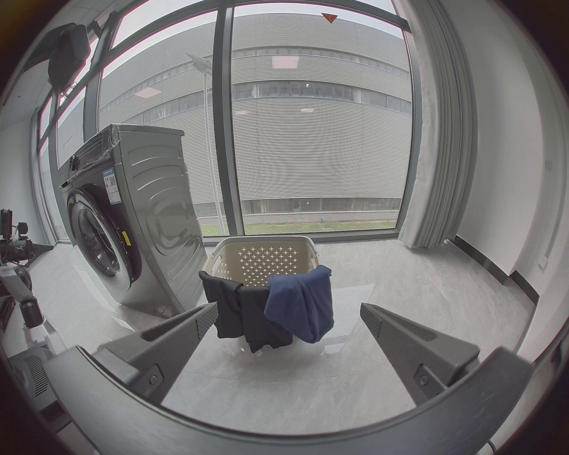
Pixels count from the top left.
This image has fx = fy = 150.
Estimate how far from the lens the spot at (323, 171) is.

Roughly 108 cm from the viewpoint.

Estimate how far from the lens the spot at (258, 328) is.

Roughly 44 cm from the viewpoint.

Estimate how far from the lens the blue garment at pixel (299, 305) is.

Roughly 38 cm from the viewpoint.

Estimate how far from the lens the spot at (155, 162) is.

Roughly 44 cm from the viewpoint.

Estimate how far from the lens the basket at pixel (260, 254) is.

Roughly 67 cm from the viewpoint.

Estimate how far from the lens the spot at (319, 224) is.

Roughly 128 cm from the viewpoint.

